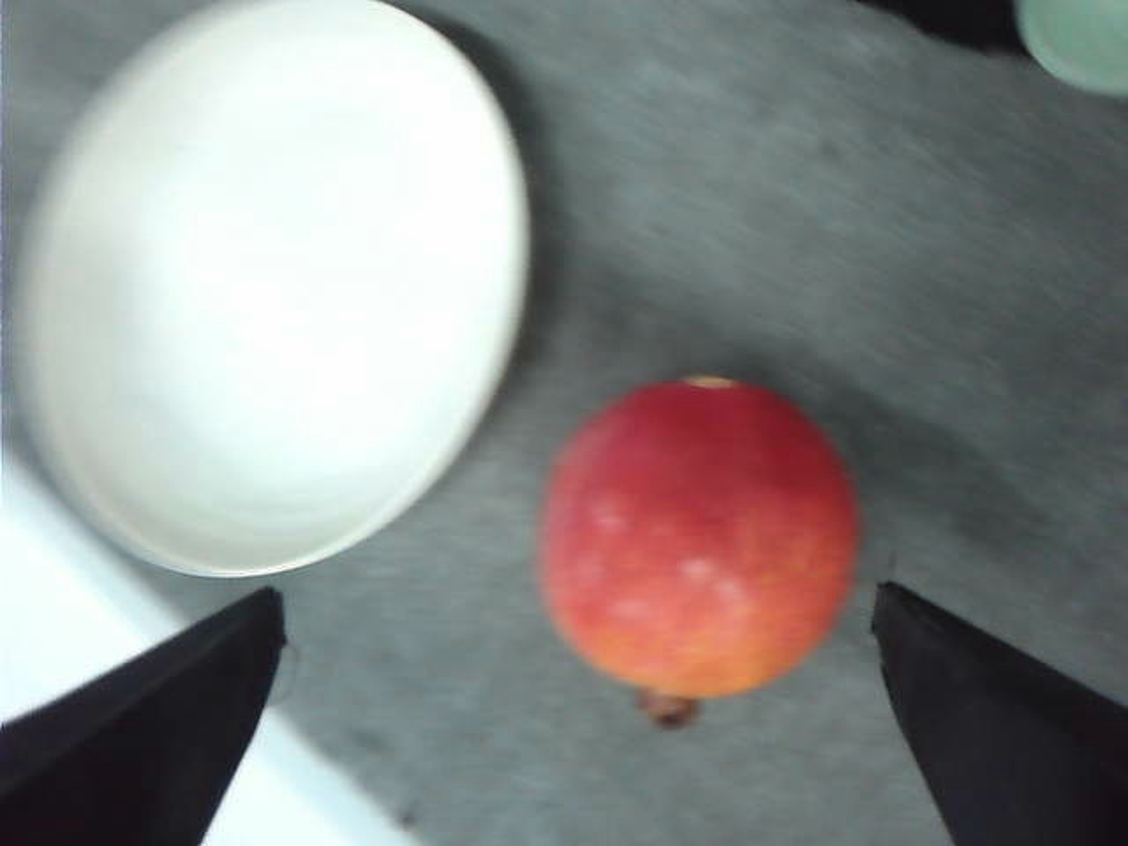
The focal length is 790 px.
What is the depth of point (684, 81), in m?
0.259
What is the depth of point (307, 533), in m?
0.268
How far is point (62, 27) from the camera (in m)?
0.350
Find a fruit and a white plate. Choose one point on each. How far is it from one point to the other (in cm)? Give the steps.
Fruit: pixel (698, 533), depth ≈ 16.8 cm
White plate: pixel (272, 281), depth ≈ 29.7 cm
Offset across the image ≈ 15.9 cm
Depth offset = 29.7 − 16.8 = 12.9 cm
Total distance = √(offset across the image² + depth offset²) = √(15.9² + 12.9²) = 20.5 cm
